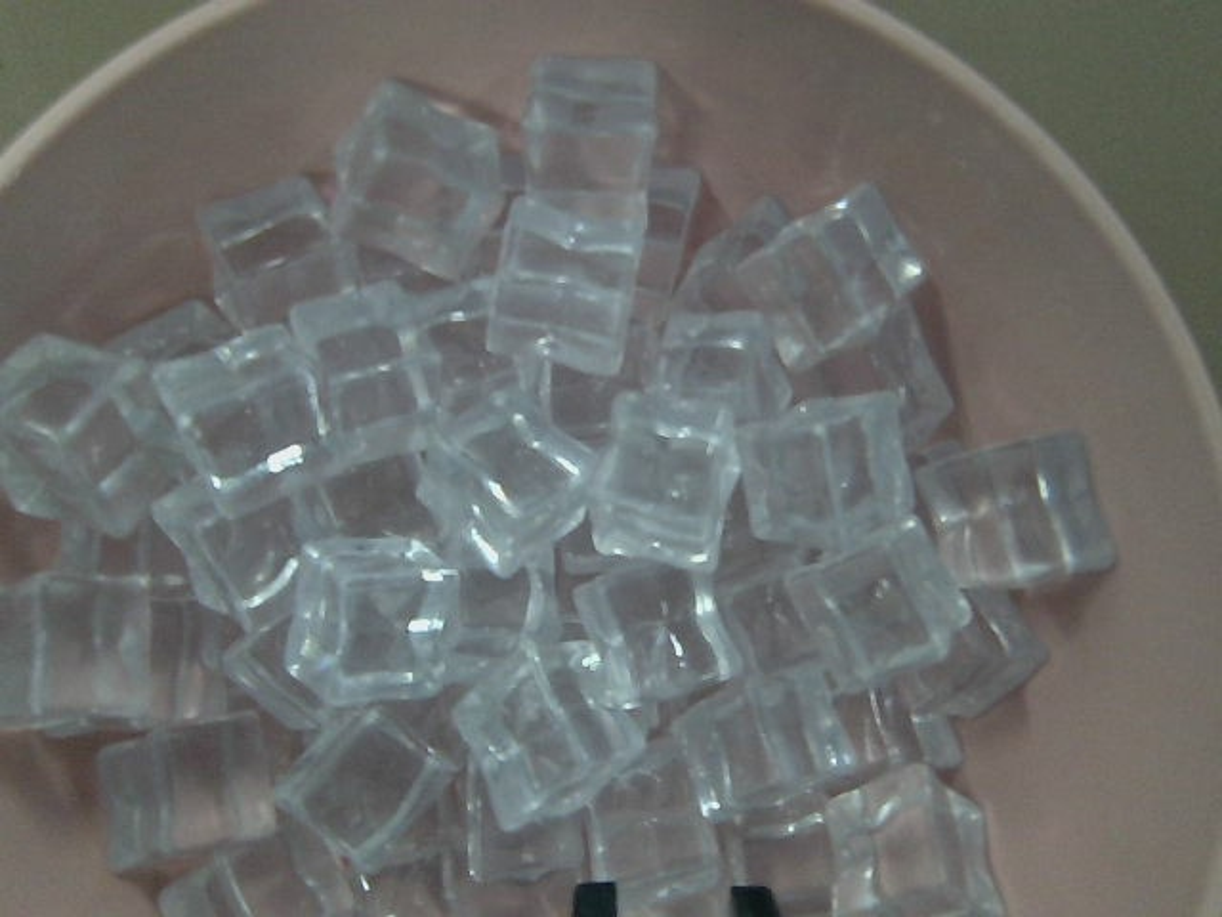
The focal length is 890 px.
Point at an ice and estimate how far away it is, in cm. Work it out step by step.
Location: (1016, 516)
Opposite edges: (996, 446), (1034, 584)
Size in pixels = sqrt((1034 - 996)**2 + (584 - 446)**2) = 143 px
True size ~ 2.4 cm
Depth = focal length * true size / size in pixels = 890 * 2.4 / 143 = 14.9 cm
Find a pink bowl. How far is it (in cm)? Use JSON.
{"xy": [799, 100], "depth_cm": 15.0}
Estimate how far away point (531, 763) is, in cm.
15.7
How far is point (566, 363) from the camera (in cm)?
16.0
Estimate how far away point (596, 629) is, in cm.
15.9
